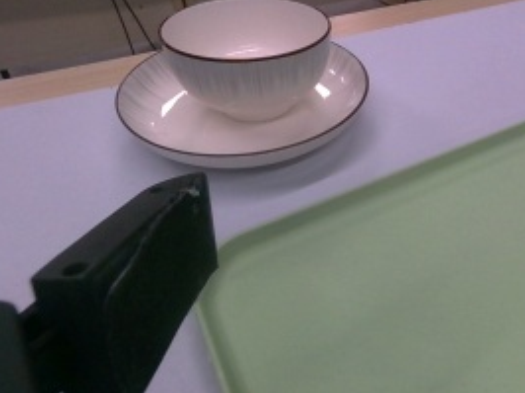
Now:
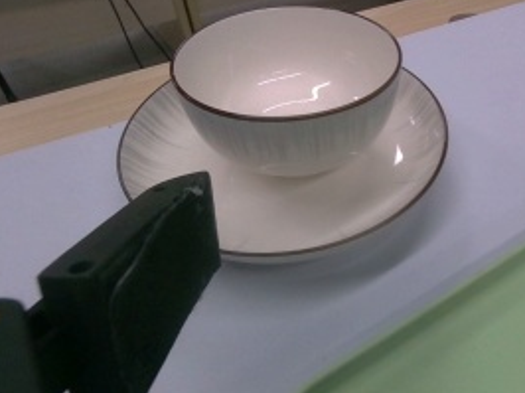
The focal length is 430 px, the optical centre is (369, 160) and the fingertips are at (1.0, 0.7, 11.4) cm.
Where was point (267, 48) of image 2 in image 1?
[236, 25]
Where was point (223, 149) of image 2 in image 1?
[193, 88]
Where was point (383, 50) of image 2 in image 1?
[317, 24]
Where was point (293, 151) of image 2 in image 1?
[242, 88]
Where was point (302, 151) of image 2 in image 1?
[249, 89]
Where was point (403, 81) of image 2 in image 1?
[334, 50]
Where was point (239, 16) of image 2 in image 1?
[217, 2]
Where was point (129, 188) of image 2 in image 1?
[127, 121]
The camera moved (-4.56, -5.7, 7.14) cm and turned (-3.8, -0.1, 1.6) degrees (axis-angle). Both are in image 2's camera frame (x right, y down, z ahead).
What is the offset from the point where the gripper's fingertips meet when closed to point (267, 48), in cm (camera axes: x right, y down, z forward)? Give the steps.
In image 1: (236, 25)
Lens distortion: small
Corrected for the turn = (236, 25) rotated by (3.8, 0.1, -1.6) degrees = (230, -3)
Parallax in y = -3 - 48 = -51 px
Pixels from centre = -3 - 160 = -163 px
Depth = (focal length * move down - pixels from centre * move ahead) / parallax = (430 * (-5.7) - (-163) * 7.14) / (-51) = (-2451 - (-1163.82)) / (-51) = -1287.18 / (-51) = 25.2 cm
Right of the camera = (x - centre x) * depth / focal length = (267 - 369) * 25.2 / 430 = -6.0 cm
Down from the camera = (y - centre y) * depth / focal length = (48 - 160) * 25.2 / 430 = -6.6 cm
Offset = (right, down, depth) - fingertips = (-6.0, -6.6, 25.2) - (1.0, 0.7, 11.4) = (-7.0, -7.3, 13.8) cm
Between the fingers? no
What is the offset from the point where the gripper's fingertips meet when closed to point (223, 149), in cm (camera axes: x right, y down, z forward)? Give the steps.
In image 1: (193, 88)
Lens distortion: small
Corrected for the turn = (193, 88) rotated by (3.8, 0.1, -1.6) degrees = (189, 63)
Parallax in y = 63 - 149 = -86 px
Pixels from centre = 63 - 160 = -97 px
Depth = (focal length * move down - pixels from centre * move ahead) / parallax = (430 * (-5.7) - (-97) * 7.14) / (-86) = (-2451 - (-692.58)) / (-86) = -1758.42 / (-86) = 20.4 cm
Right of the camera = (x - centre x) * depth / focal length = (223 - 369) * 20.4 / 430 = -6.9 cm
Down from the camera = (y - centre y) * depth / focal length = (149 - 160) * 20.4 / 430 = -0.5 cm
Offset = (right, down, depth) - fingertips = (-6.9, -0.5, 20.4) - (1.0, 0.7, 11.4) = (-7.9, -1.2, 9.0) cm
Between the fingers? no
